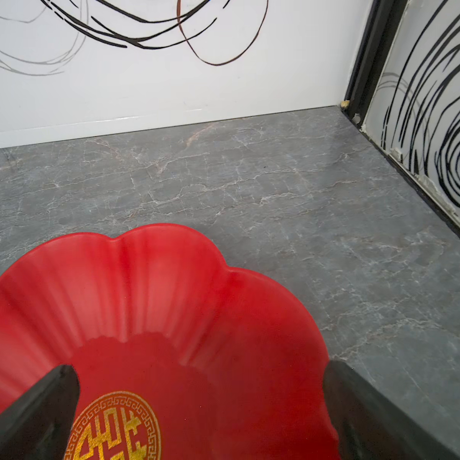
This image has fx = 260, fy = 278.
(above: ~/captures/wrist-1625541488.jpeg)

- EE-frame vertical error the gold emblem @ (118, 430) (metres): down by 0.087
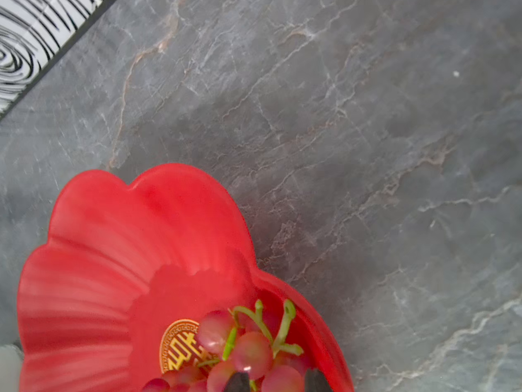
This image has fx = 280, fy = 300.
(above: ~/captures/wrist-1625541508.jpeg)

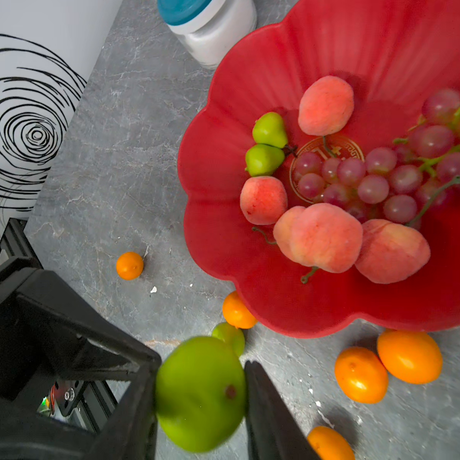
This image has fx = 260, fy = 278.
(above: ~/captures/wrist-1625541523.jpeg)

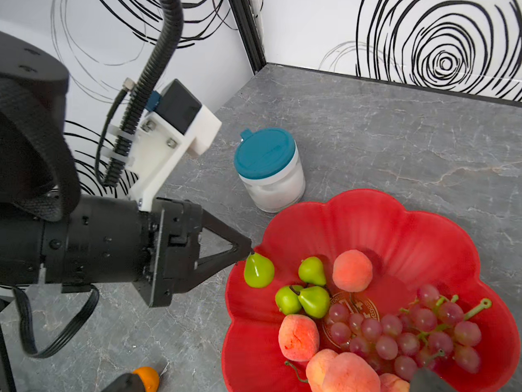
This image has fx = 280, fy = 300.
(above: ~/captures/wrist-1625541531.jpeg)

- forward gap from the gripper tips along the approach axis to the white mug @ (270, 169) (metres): 0.277
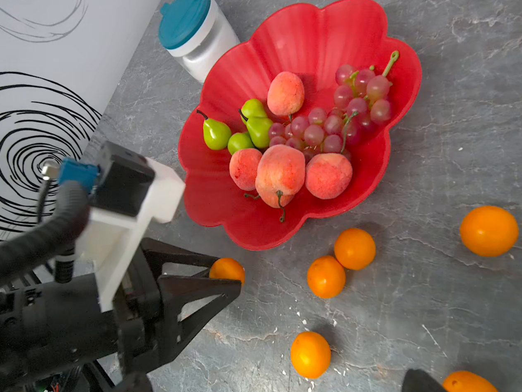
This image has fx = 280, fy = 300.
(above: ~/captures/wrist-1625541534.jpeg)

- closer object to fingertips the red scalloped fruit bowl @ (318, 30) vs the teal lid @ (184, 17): red scalloped fruit bowl
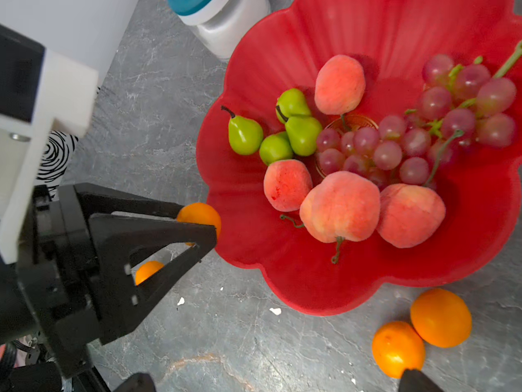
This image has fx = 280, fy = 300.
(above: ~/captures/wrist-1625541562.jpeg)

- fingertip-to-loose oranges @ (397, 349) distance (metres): 0.111
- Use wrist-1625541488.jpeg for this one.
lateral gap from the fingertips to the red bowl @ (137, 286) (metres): left by 0.045
